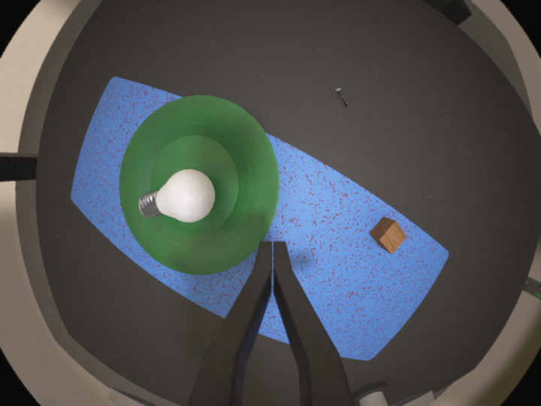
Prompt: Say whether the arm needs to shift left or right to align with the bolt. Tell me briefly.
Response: Right, as far as I can tell.

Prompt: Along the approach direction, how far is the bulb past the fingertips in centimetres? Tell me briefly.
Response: The bulb is 4.9 centimetres ahead.

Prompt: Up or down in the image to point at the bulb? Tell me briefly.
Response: Up from the camera's view.

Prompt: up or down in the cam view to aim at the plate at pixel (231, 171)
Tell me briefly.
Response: Direction: up.

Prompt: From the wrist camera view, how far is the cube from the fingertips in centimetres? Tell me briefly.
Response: Around 13.6 centimetres, I'd say.

